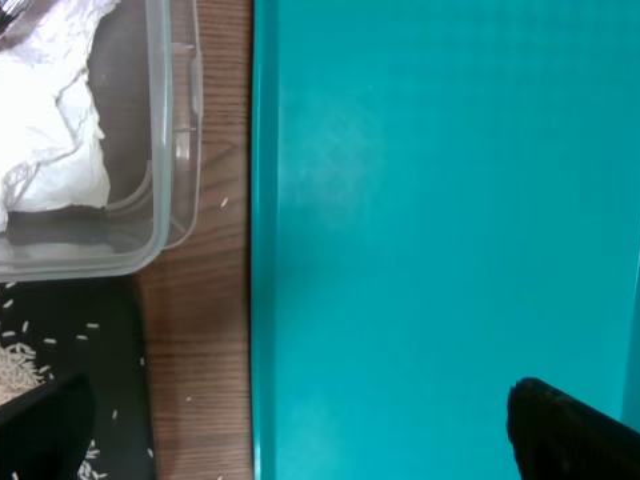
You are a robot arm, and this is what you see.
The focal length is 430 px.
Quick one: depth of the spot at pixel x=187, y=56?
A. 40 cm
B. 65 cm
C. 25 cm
C. 25 cm
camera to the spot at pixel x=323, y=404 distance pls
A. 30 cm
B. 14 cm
A. 30 cm
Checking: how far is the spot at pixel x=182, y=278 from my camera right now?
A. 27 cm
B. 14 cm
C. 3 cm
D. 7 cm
A. 27 cm
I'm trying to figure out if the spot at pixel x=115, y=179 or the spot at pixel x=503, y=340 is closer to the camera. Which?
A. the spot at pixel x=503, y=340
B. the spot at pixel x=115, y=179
B. the spot at pixel x=115, y=179
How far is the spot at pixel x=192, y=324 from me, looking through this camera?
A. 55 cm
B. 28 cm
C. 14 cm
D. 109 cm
B. 28 cm
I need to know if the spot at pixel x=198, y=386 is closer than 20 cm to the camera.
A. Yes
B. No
B. No
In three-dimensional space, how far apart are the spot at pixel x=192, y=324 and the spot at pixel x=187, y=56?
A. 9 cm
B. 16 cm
B. 16 cm
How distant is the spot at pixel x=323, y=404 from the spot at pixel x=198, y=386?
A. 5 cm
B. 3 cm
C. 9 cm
C. 9 cm
